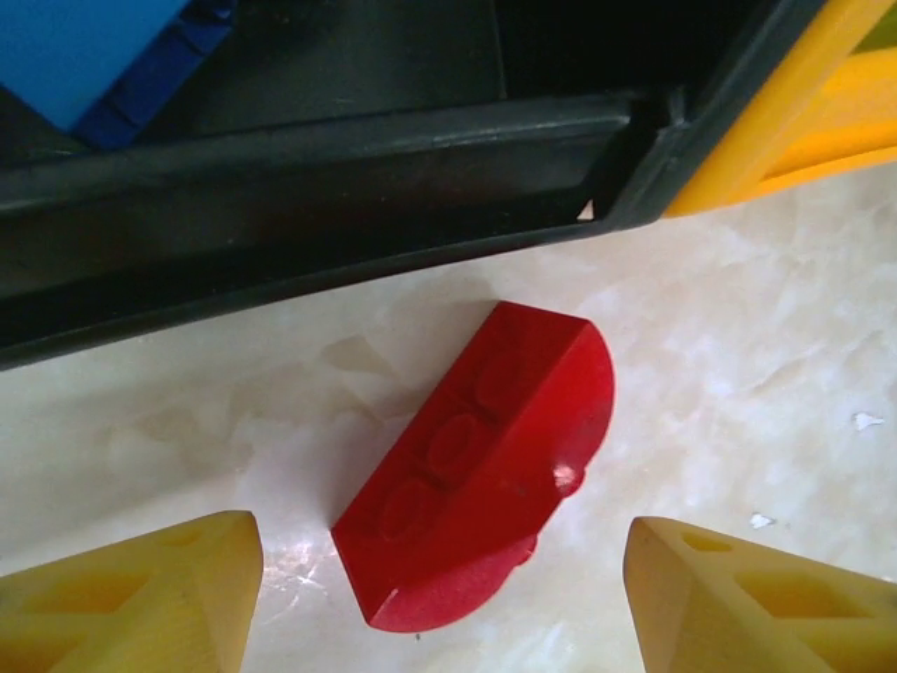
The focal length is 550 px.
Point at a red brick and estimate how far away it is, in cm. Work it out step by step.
Position in the image: (477, 463)
Edges: (370, 625), (592, 322)
Span in pixels = √((592 − 370)² + (625 − 322)²) = 376 px
True span ≈ 6.4 cm
Depth = focal length × true span / span in pixels = 550 × 6.4 / 376 = 9.4 cm
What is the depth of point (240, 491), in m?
0.11
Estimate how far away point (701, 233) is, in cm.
14.3
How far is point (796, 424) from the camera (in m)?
0.17
